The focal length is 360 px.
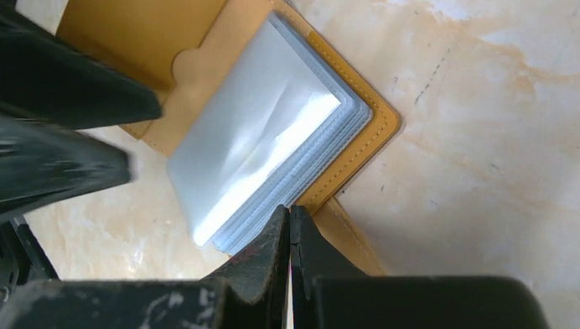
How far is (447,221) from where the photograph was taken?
12.2cm

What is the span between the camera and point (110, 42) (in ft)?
0.564

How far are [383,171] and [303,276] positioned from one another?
70 millimetres

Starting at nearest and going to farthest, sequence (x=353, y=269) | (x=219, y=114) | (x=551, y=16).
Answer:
(x=353, y=269), (x=551, y=16), (x=219, y=114)

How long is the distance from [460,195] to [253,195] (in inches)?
3.14

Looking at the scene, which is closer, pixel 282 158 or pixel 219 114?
pixel 282 158

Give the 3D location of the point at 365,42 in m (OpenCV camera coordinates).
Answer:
(0.030, -0.049, 0.143)

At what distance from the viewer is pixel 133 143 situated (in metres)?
0.239

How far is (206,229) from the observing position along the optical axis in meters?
0.165

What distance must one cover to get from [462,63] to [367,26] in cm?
4.1

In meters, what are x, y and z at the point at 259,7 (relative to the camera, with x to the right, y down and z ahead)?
(-0.014, -0.073, 0.169)

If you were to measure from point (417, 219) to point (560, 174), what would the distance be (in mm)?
45

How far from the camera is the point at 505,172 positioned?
0.112 metres

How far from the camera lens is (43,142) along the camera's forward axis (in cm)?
11.7

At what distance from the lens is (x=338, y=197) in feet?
0.484

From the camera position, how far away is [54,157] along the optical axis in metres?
0.121

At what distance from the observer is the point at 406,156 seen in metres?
0.131

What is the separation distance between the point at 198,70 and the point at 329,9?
73 millimetres

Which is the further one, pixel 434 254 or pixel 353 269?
pixel 434 254

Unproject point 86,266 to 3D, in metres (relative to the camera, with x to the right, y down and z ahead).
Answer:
(-0.148, 0.074, 0.269)

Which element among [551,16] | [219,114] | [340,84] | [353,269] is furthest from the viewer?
[219,114]

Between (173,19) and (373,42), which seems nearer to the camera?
(373,42)

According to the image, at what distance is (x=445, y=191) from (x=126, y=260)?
0.204 m
